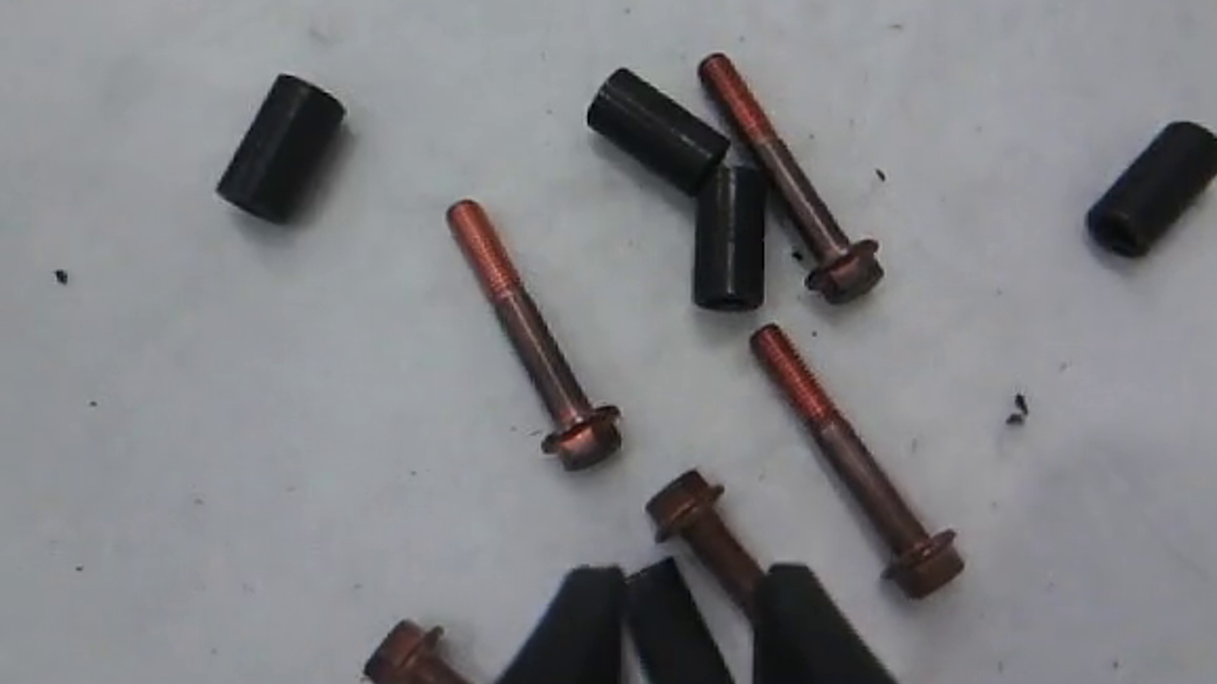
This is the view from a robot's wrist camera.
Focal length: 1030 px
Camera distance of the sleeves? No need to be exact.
25 centimeters, roughly.
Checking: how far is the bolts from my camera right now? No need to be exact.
Looks like 25 centimeters.
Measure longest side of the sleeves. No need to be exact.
It's 3 centimeters long.
